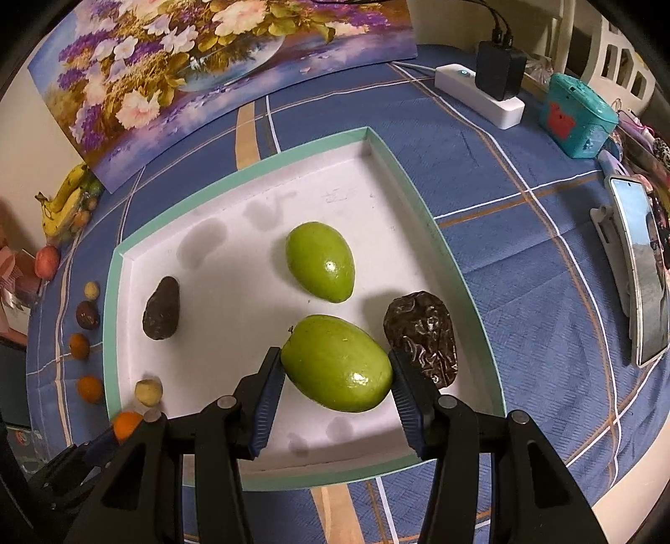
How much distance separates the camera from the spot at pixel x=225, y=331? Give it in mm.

174 millimetres from the camera.

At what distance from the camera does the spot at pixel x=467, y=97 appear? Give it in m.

0.205 metres from the camera.

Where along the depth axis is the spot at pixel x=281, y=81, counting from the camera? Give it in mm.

Depth: 278 millimetres.

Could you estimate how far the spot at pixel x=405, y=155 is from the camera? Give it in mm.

Somewhere near 197 millimetres.

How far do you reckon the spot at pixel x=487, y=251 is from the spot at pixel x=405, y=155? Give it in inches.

roughly 4.3 inches

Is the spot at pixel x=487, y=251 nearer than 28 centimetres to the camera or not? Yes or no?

Yes.

